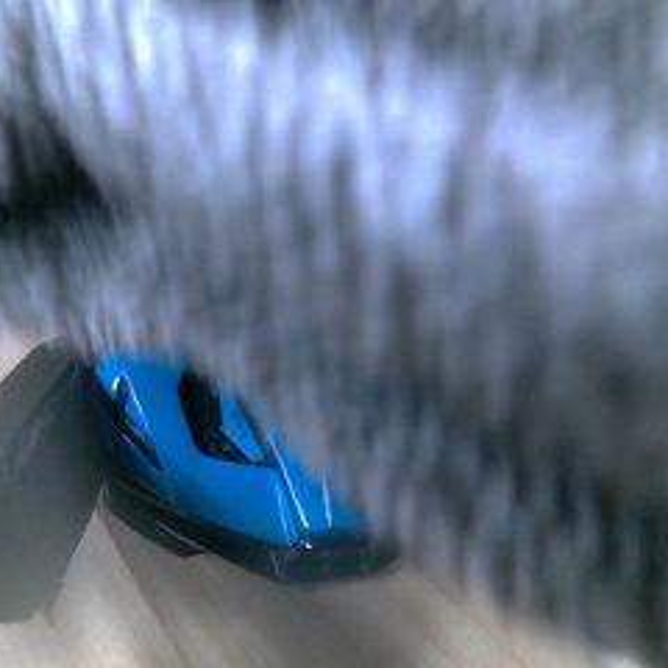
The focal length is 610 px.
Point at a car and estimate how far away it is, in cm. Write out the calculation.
Position in the image: (212, 488)
Endpoints: (104, 409), (354, 575)
Apparent size = √((354 - 104)² + (575 - 409)²) = 300 px
Real size ≈ 4.3 cm
Depth = focal length × real size / apparent size = 610 × 4.3 / 300 = 8.7 cm
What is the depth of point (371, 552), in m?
0.084
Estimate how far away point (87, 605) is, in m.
0.093
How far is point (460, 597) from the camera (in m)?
0.093
